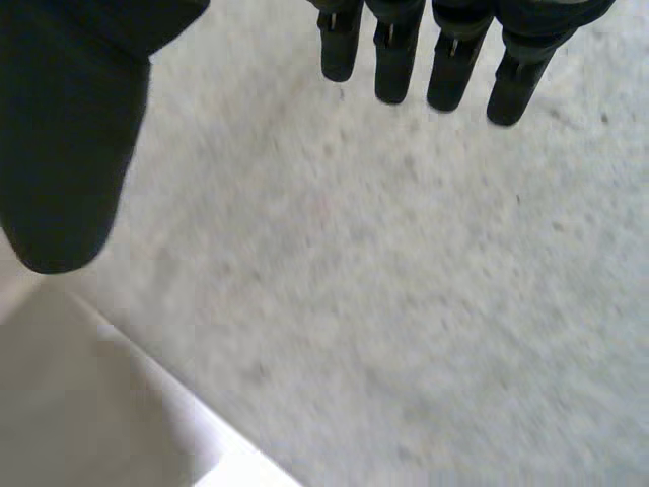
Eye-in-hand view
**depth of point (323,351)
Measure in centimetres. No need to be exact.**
About 50 cm.

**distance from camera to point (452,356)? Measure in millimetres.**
About 486 mm from the camera.

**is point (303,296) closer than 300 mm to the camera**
no

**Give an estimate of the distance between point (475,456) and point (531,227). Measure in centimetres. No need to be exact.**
Best guess: 28 cm.

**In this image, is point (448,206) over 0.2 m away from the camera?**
yes

